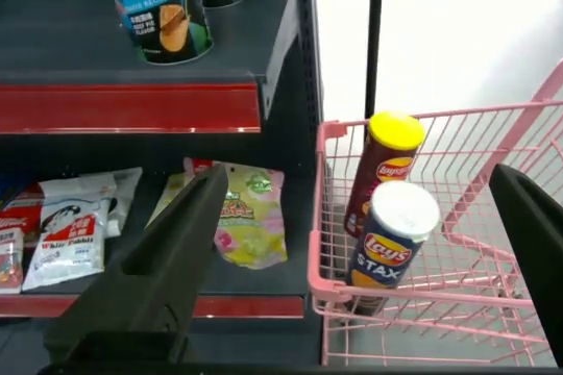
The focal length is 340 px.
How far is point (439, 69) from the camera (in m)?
2.143
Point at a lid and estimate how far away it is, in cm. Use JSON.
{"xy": [395, 128], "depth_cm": 42.4}
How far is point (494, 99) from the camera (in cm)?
195.7
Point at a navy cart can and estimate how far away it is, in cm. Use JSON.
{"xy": [405, 213], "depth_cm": 33.0}
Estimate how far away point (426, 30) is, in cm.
240.1
